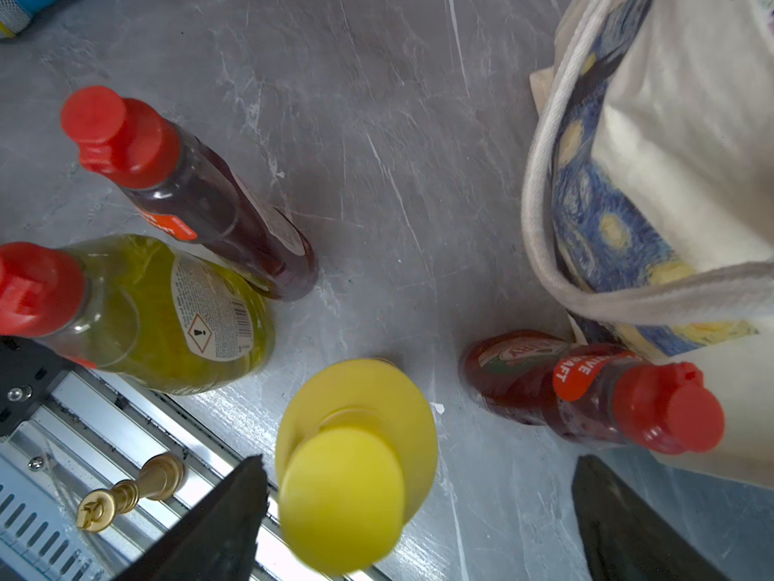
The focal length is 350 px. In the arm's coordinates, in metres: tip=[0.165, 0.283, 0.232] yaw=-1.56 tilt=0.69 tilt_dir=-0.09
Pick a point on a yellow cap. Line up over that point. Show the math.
Yellow cap: pixel (347, 501)
Where the gripper would land: (419, 463)
Offset right in the picture ≈ -0.017 m
Offset up in the picture ≈ 0.000 m
Picture right, in the arm's axes = (cos(yaw), sin(yaw)) = (cos(-1.56), sin(-1.56)) = (0.011, -1.000)
Picture up, in the arm's axes = (-sin(yaw), cos(yaw)) = (1.000, 0.011)
Move = offset right × picture right + offset up × picture up = -0.017 × (0.011, -1.000) + 0.000 × (1.000, 0.011) = (0.000, 0.017) m
New position = tip + move = (0.165, 0.283) + (0.000, 0.017) = (0.165, 0.300) m
Length of the move = √(0.000² + 0.017²) = 0.017 m
Already lined up (within 0.02 m)? 0.017 < 0.02, so yes
